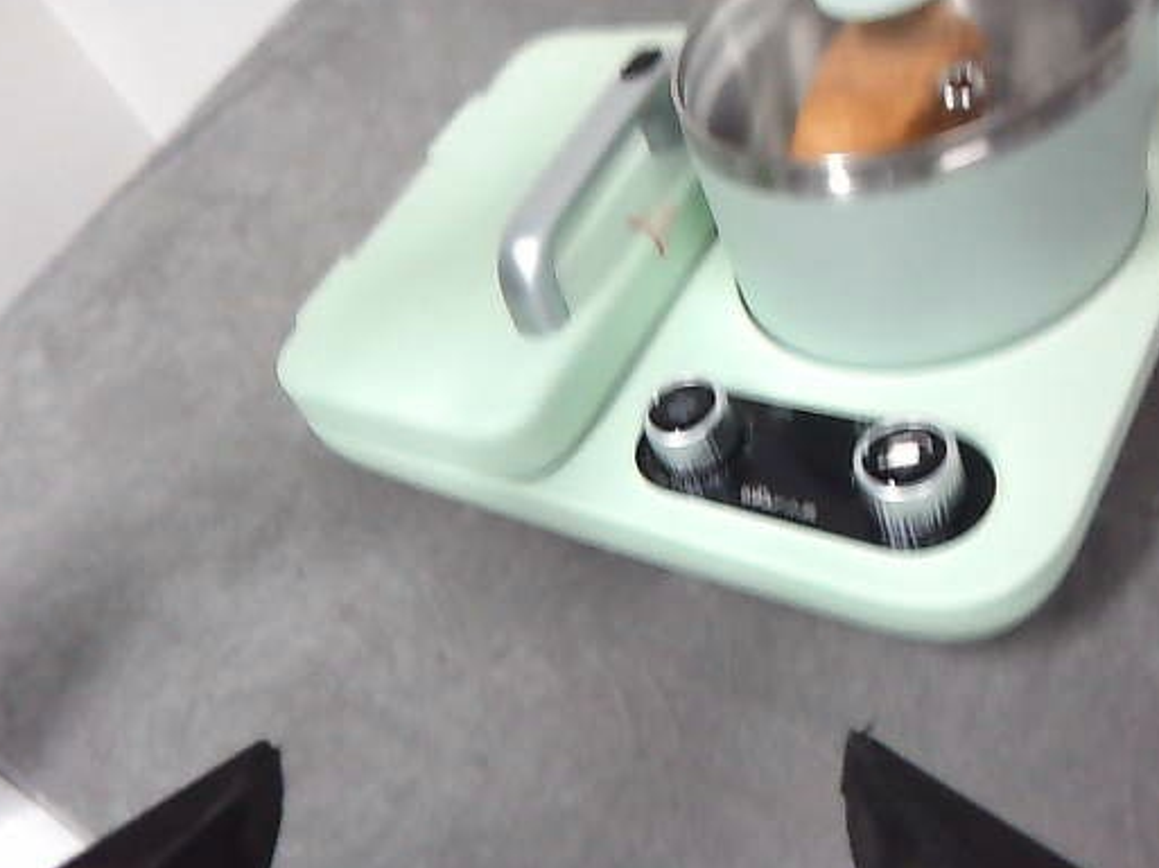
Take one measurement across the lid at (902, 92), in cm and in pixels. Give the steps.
Real span ≈ 14.0 cm
Endpoints: (674, 92), (1099, 92)
Apparent span = 1099 - 674 = 425 px
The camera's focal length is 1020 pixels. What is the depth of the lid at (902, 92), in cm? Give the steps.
Distance from the camera = focal length · real span / apparent span = 1020 · 14.0 / 425 = 33.6 cm
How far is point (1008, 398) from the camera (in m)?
0.351
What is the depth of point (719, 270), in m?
0.445
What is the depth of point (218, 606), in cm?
53.8
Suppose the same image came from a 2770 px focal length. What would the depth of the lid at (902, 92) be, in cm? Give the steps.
Distance from the camera = focal length · real span / apparent span = 2770 · 14.0 / 425 = 91.2 cm
